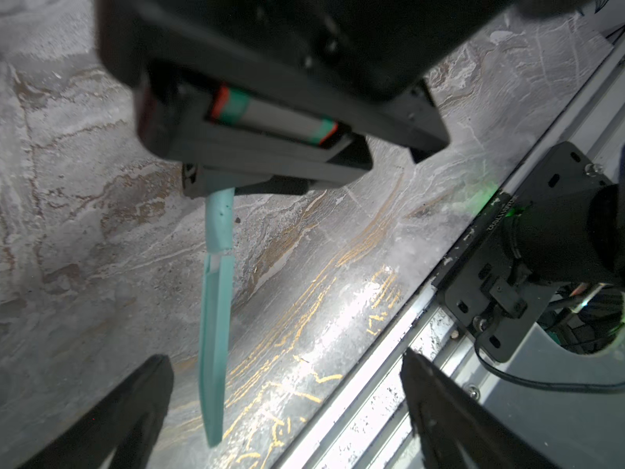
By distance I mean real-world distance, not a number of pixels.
- Give me the direct distance from pixel 420,271 to pixel 109,265.
- ~248 millimetres
- Give me the direct distance from pixel 586,339 to pixel 497,267.
- ~79 millimetres
- Give me the direct distance from pixel 597,131 to pixel 566,217.
- ~161 millimetres
- Would you say pixel 416,227 or pixel 597,131 is farther from the camera?
- Pixel 597,131 is further away.
